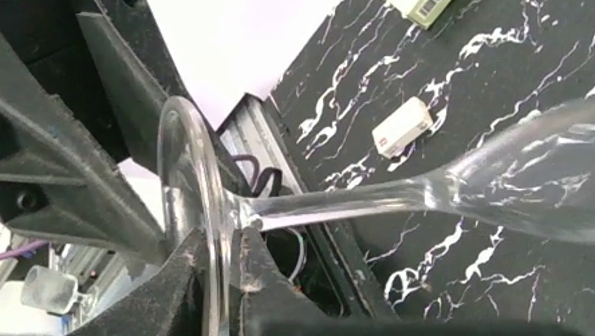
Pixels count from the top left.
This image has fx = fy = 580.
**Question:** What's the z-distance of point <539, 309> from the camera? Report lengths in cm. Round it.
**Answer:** 40 centimeters

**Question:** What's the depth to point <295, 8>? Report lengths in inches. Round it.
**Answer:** 30 inches

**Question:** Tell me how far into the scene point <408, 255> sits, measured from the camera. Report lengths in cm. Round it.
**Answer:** 51 centimeters

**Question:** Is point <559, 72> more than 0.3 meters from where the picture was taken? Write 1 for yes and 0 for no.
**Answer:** 1

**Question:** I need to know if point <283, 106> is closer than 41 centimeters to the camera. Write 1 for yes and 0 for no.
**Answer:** 0

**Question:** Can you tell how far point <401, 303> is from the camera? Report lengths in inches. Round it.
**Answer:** 19 inches

